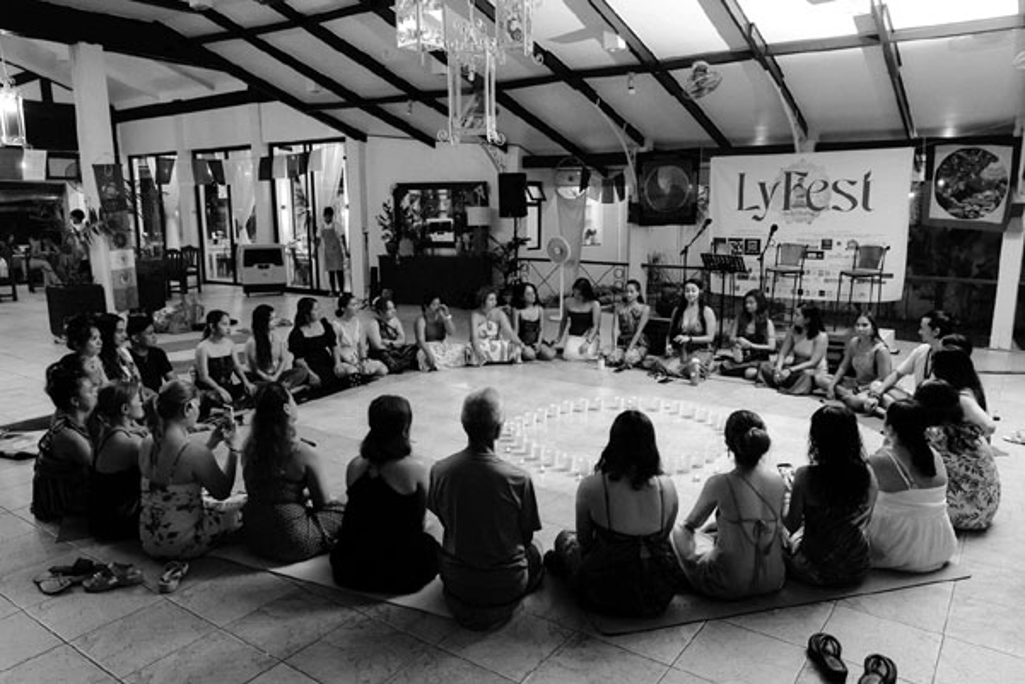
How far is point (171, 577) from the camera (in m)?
3.168
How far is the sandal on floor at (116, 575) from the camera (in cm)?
316.2
